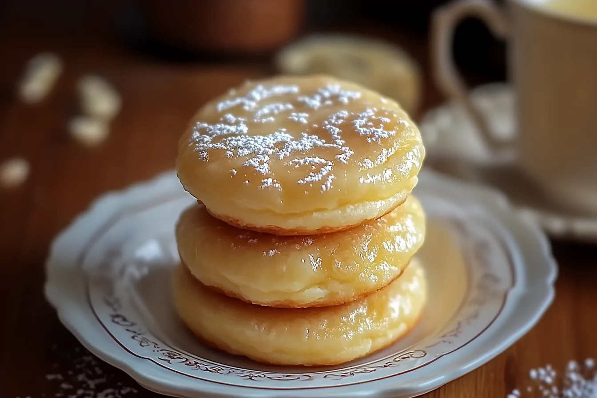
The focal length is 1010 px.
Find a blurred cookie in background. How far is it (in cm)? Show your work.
Pixel: (356, 64)
Endpoints: (281, 50), (421, 82)
Apparent size = sqrt((421 - 281)^2 + (82 - 50)^2) = 144 px
Actual size ≈ 7.9 cm
Depth = focal length * actual size / apparent size = 1010 * 7.9 / 144 = 55.4 cm
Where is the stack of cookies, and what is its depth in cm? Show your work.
Pixel: (300, 222)
Endpoints: (295, 363), (305, 78)
Apparent size = sqrt((305 - 295)^2 + (363 - 78)^2) = 285 px
Actual size ≈ 9.0 cm
Depth = focal length * actual size / apparent size = 1010 * 9.0 / 285 = 31.9 cm
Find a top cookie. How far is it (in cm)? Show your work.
Pixel: (300, 155)
Endpoints: (177, 161), (423, 153)
Apparent size = sqrt((423 - 177)^2 + (161 - 153)^2) = 246 px
Actual size ≈ 7.8 cm
Depth = focal length * actual size / apparent size = 1010 * 7.8 / 246 = 32.0 cm
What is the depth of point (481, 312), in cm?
33.4
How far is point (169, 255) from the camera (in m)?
0.381
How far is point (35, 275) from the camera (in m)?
0.396
